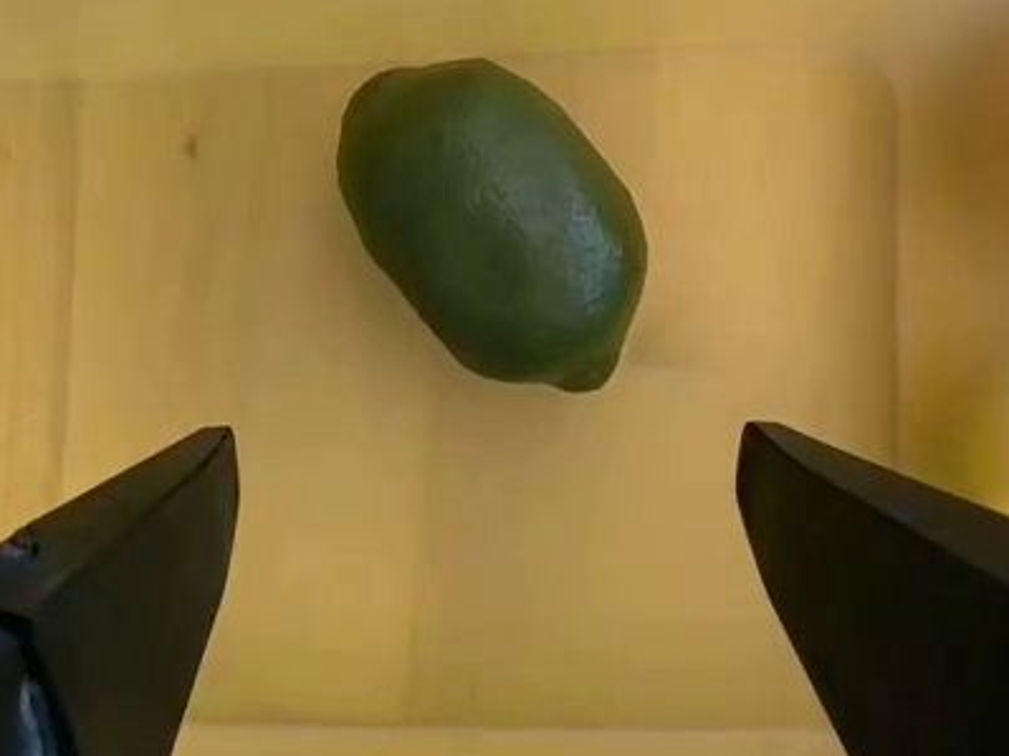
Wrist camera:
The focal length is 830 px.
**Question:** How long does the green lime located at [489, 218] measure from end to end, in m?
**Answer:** I make the green lime located at [489, 218] about 0.075 metres.

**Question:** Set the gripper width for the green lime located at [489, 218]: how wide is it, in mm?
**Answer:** Just about 48 millimetres.

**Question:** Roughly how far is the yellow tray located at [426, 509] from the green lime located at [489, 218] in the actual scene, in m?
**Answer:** roughly 0.084 metres

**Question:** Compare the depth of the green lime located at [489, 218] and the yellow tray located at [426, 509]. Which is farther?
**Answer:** It's the yellow tray.

